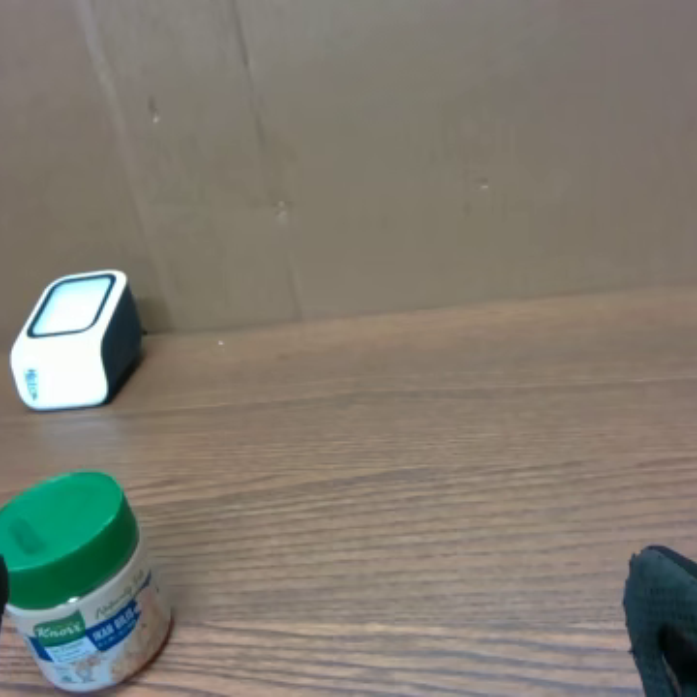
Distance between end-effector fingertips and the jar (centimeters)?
22.3
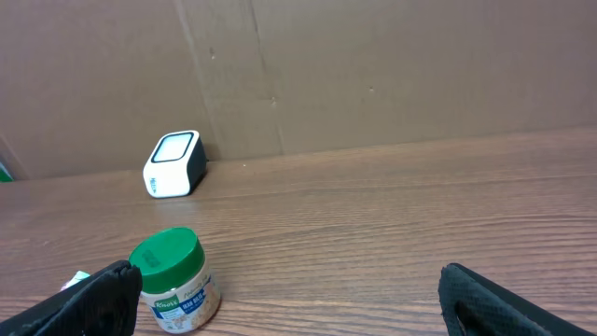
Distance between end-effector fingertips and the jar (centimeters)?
22.1
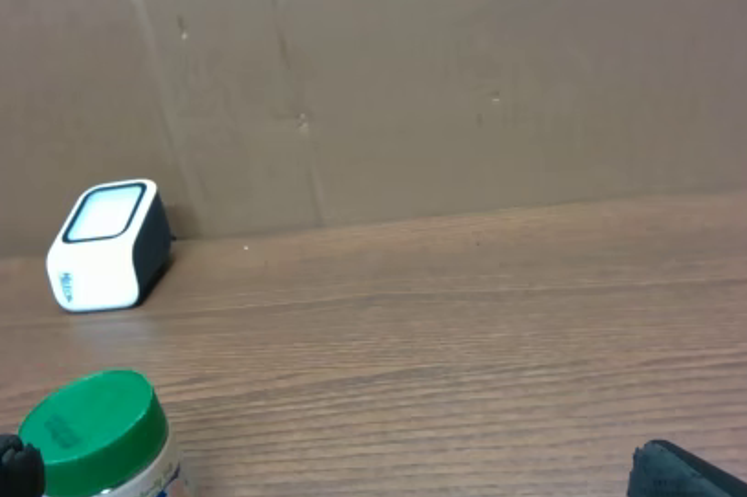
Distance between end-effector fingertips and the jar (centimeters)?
22.1
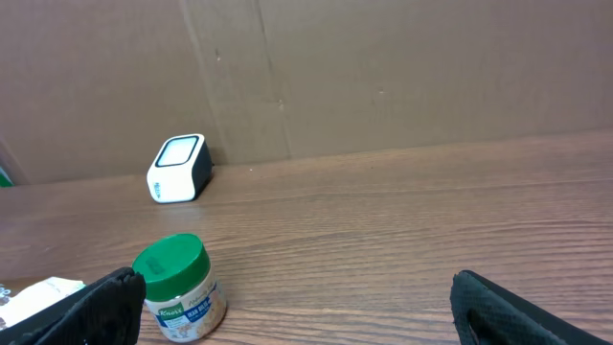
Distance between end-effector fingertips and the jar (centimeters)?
22.0
